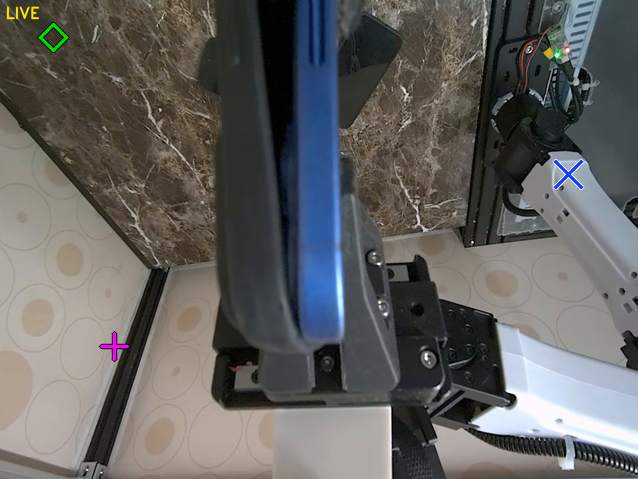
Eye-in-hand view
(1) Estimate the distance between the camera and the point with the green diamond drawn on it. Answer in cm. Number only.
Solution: 47.6
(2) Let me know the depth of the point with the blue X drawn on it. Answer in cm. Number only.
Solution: 40.1
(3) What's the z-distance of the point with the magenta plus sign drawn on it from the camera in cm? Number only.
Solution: 76.8
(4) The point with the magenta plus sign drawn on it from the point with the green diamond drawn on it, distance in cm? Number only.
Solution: 55.3
